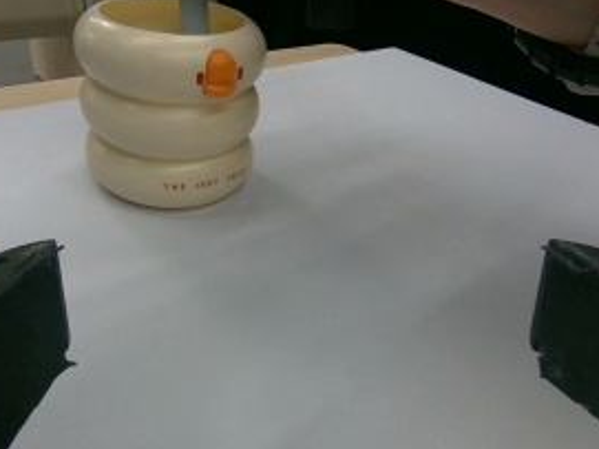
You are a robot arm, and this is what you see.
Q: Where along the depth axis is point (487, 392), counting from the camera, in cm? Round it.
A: 22 centimeters
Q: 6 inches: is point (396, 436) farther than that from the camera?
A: Yes
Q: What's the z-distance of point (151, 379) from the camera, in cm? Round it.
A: 19 centimeters
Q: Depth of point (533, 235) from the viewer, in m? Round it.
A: 0.33 meters
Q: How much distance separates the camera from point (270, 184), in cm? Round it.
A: 32 centimeters
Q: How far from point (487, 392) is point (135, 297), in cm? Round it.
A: 16 centimeters
